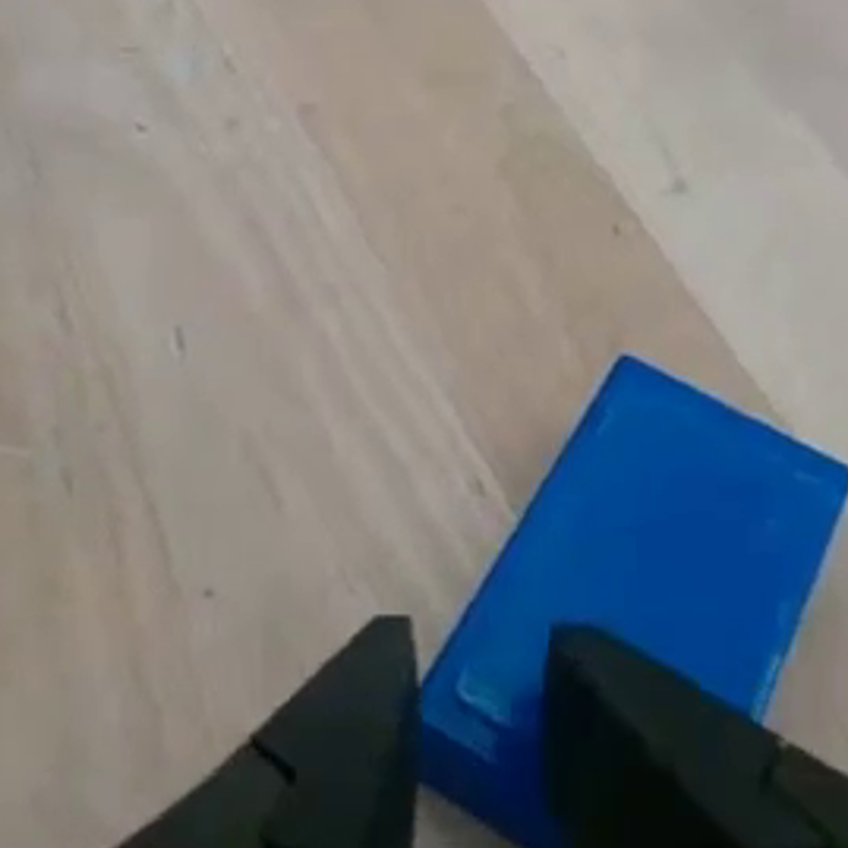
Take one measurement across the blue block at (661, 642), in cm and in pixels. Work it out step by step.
Real size ~ 3.0 cm
Edge pixels: (505, 550), (765, 704)
Size in pixels = sqrt((765 - 505)**2 + (704 - 550)**2) = 302 px
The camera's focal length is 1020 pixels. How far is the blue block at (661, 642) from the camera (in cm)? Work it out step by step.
Distance from the camera = focal length * real size / size in pixels = 1020 * 3.0 / 302 = 10.1 cm
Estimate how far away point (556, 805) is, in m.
0.099
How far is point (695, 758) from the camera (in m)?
0.071
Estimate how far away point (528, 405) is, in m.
0.137
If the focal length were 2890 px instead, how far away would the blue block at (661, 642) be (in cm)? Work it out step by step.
Distance from the camera = focal length * real size / size in pixels = 2890 * 3.0 / 302 = 28.7 cm
